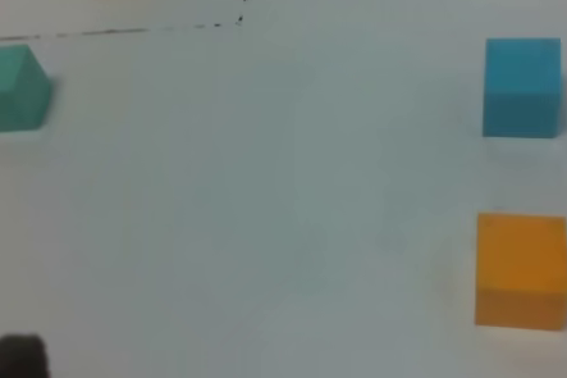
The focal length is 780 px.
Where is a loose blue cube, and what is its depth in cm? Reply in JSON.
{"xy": [521, 87], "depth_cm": 41.5}
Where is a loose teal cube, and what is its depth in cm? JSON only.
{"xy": [1, 87], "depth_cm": 47.5}
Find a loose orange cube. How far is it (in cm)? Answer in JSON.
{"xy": [521, 269], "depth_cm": 35.4}
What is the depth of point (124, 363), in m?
0.39
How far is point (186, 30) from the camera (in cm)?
54.2
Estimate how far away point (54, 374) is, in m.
0.39
